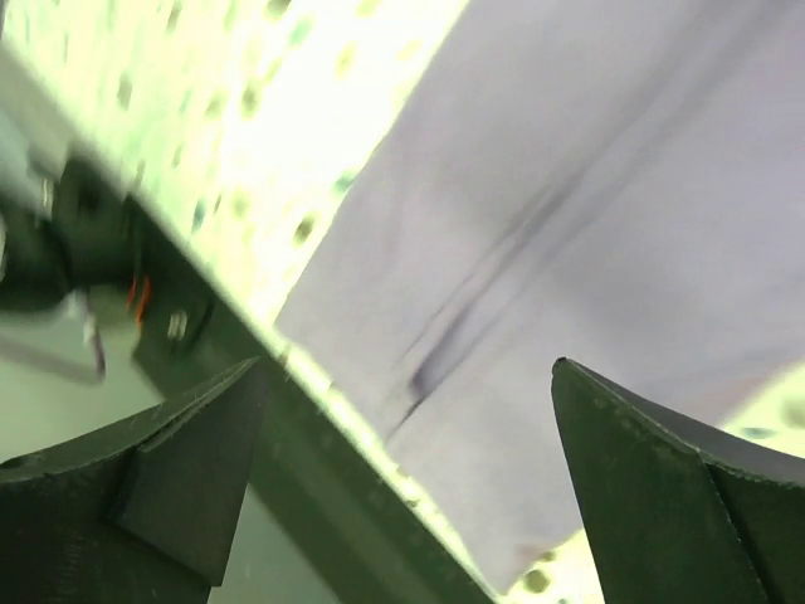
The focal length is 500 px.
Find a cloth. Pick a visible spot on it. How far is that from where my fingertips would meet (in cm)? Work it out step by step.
Where the fingertips would meet: at (407, 369), depth ≈ 14.9 cm
Cloth: at (580, 194), depth ≈ 25.8 cm
Ahead = object depth − fingertip depth = 25.8 − 14.9 = 10.9 cm
Right of the fingertips ≈ 8.9 cm
Down from the fingertips ≈ -7.8 cm
Total distance = √(ahead² + right² + down²) = √(10.9² + 8.9² + (-7.8)²) = 16.1 cm
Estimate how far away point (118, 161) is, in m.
0.416
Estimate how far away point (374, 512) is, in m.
0.354
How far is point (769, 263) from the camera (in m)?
0.226
